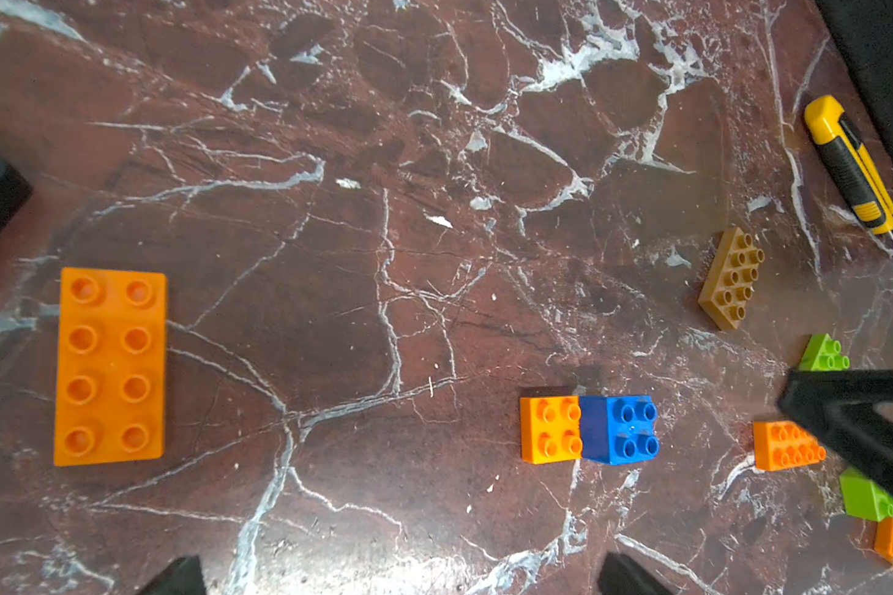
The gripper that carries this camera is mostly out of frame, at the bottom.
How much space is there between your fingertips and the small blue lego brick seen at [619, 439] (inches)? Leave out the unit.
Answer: 6.2
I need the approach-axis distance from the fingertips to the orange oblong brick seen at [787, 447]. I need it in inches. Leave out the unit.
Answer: 6.7
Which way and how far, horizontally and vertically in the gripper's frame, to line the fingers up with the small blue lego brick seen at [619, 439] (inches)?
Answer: right 4.4, then down 1.9
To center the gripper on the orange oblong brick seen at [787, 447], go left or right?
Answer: right
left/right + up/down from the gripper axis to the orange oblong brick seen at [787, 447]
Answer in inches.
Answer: right 11.1, then down 4.3
